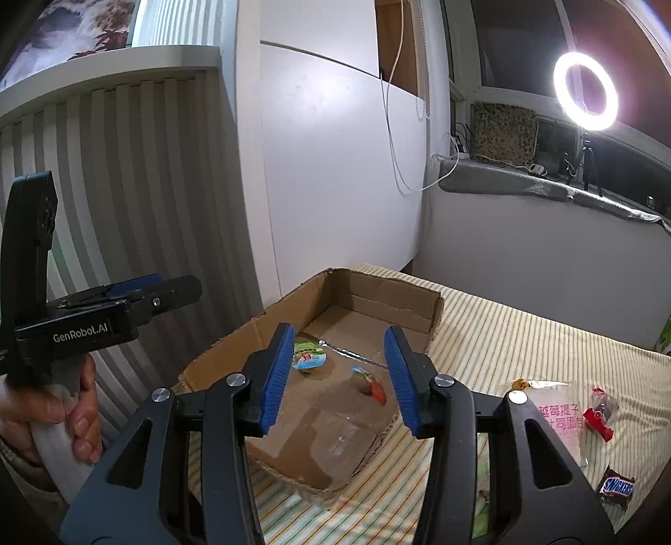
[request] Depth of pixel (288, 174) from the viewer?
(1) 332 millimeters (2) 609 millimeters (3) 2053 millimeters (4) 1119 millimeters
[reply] (1) 332 millimeters
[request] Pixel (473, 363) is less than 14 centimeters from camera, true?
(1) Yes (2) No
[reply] (2) No
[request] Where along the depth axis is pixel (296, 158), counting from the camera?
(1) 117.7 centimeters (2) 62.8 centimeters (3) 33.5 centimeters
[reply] (3) 33.5 centimeters
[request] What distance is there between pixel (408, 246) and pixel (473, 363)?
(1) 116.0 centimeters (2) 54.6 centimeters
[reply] (2) 54.6 centimeters
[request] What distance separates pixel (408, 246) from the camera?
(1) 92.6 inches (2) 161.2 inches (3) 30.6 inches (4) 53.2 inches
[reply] (3) 30.6 inches
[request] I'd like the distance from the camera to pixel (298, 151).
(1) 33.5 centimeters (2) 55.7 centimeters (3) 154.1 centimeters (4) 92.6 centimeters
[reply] (1) 33.5 centimeters
